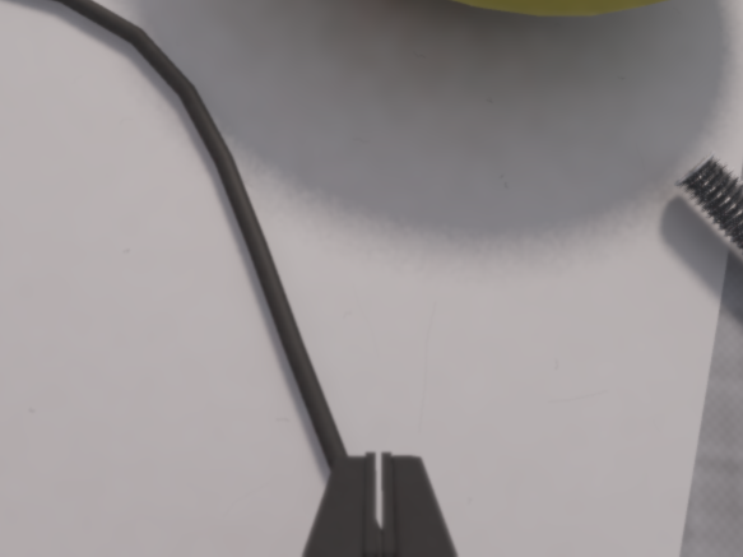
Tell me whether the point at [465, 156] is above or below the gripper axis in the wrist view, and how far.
up by 32 mm
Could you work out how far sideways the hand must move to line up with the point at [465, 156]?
right by 21 mm
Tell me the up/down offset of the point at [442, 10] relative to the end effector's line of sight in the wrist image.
up by 64 mm
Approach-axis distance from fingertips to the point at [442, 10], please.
~104 mm
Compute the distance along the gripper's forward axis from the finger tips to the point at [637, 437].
~40 mm
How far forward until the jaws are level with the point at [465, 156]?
~77 mm
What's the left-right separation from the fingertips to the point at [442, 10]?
right by 17 mm
